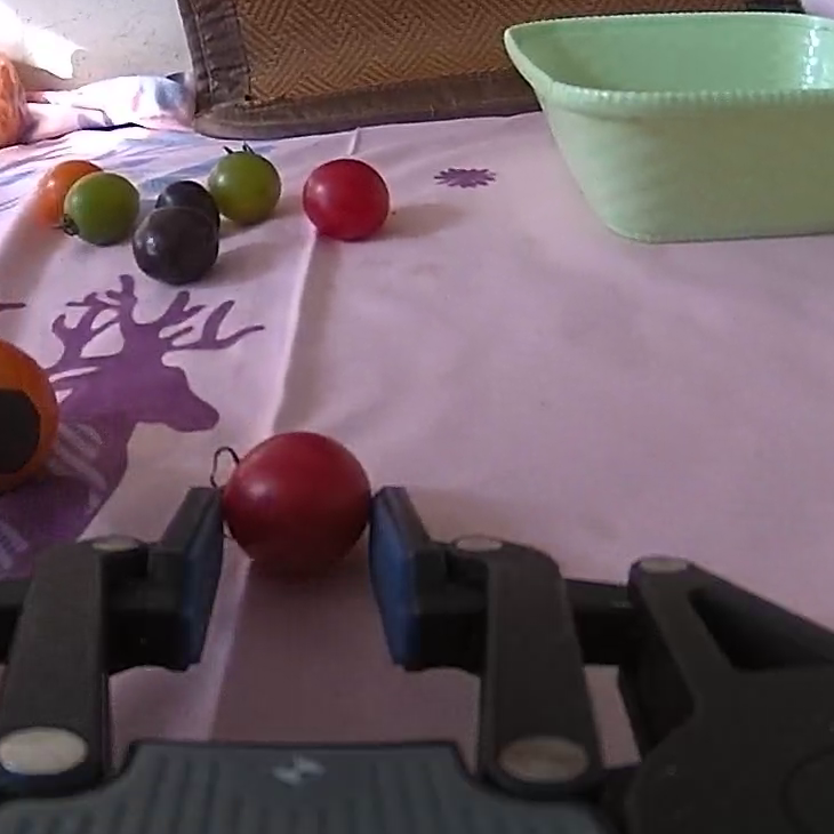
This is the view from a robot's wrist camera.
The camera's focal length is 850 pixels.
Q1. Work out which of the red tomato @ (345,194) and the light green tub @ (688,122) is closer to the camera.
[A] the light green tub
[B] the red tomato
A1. [A]

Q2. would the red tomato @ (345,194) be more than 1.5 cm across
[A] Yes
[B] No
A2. [A]

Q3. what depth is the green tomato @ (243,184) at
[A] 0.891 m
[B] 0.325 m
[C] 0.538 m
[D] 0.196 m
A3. [B]

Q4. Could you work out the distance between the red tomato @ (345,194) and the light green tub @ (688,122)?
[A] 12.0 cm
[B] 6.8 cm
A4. [A]

